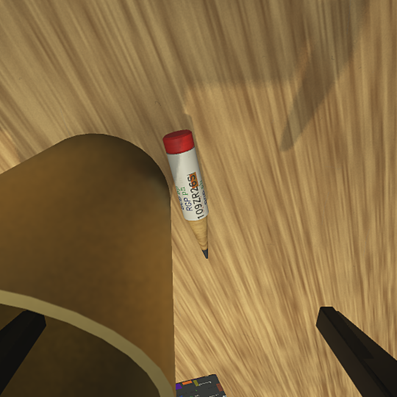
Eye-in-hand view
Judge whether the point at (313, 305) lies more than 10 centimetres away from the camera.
yes
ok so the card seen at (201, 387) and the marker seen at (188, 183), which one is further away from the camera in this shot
the card
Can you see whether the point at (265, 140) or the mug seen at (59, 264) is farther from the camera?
the point at (265, 140)
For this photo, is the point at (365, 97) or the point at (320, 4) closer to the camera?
the point at (320, 4)
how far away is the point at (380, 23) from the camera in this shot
12.2 centimetres
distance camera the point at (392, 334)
24.5 centimetres
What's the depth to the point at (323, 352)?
24.7 centimetres
